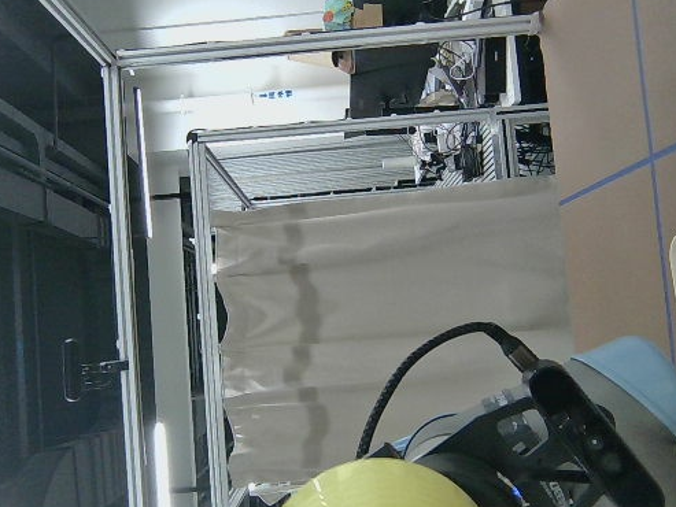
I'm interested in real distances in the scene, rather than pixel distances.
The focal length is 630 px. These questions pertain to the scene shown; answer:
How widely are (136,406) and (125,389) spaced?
4.2 centimetres

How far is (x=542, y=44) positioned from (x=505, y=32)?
84mm

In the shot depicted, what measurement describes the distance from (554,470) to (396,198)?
163.4 cm

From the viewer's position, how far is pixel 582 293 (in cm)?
124.6

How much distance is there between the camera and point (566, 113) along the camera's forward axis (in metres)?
1.26

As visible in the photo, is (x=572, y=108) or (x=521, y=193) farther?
(x=521, y=193)

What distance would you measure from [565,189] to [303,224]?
0.85 metres

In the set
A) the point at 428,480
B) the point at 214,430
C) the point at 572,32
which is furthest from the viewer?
the point at 214,430

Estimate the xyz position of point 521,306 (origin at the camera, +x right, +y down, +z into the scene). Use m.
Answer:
(0.547, 0.158, 1.901)

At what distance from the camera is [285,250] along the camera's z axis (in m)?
1.93

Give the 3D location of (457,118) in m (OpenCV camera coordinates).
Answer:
(0.376, -0.426, 2.033)

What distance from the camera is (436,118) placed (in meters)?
2.05

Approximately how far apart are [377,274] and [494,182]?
0.44 meters

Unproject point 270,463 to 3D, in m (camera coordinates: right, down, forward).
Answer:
(-0.204, 0.641, 1.901)

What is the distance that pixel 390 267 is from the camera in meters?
1.91

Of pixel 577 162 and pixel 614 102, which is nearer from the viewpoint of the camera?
pixel 614 102

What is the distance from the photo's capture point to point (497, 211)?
191.5cm

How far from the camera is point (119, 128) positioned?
4.340 ft

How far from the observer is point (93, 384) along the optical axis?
51.06 inches

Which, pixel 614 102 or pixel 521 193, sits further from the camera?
pixel 521 193

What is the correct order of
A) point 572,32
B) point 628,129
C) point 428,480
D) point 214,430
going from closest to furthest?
point 428,480 → point 628,129 → point 572,32 → point 214,430

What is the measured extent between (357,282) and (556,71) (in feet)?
2.80

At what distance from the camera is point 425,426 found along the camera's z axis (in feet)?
1.31
